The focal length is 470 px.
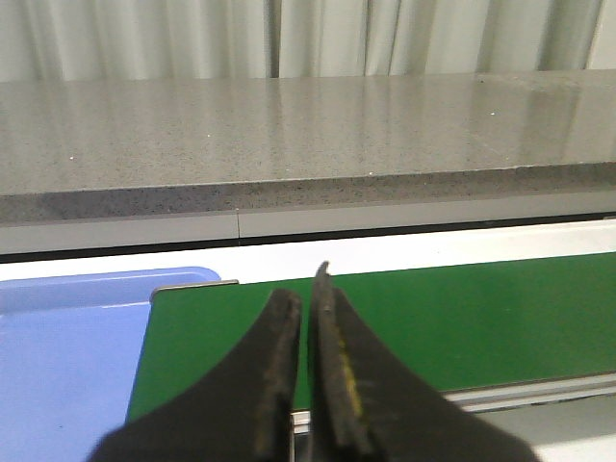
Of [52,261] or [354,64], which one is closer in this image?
[52,261]

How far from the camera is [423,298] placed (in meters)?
0.42

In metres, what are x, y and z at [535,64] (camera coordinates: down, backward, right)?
(-0.353, -1.150, 0.545)

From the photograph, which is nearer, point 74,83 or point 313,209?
point 313,209

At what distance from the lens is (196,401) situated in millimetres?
63

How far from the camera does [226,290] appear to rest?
0.44m

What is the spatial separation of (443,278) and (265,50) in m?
0.73

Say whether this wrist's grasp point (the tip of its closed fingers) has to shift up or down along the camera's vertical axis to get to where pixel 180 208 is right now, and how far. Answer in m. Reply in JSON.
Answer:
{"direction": "up", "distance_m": 0.037}

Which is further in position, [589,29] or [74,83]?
[589,29]

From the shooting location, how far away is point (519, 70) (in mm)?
1167

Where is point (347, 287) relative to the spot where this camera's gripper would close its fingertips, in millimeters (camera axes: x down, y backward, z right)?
(37, -322, 37)

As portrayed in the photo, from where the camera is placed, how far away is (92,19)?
0.98 metres

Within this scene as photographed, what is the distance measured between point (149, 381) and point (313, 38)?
34.42 inches

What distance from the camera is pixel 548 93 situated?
3.252ft

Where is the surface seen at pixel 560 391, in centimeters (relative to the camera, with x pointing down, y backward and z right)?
(13.0, -34.6, 18.2)

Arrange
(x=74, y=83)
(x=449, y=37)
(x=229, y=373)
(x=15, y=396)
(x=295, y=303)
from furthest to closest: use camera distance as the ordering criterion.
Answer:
(x=449, y=37), (x=74, y=83), (x=15, y=396), (x=295, y=303), (x=229, y=373)

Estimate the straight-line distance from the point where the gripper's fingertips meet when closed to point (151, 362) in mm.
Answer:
283

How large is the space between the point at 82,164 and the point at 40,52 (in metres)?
0.55

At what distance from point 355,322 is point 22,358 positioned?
1.518ft

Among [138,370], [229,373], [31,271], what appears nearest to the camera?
[229,373]

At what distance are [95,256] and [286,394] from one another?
612 mm

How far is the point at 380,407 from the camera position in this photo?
0.207 ft

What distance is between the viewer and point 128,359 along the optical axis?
1.467 feet

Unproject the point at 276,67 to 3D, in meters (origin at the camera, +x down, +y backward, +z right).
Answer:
(-0.319, -1.052, -0.070)

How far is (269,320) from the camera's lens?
0.301 feet

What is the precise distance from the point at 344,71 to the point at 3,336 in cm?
83.3

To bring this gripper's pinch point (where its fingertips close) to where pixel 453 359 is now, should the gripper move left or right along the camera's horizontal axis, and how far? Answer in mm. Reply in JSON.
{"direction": "right", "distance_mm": 110}
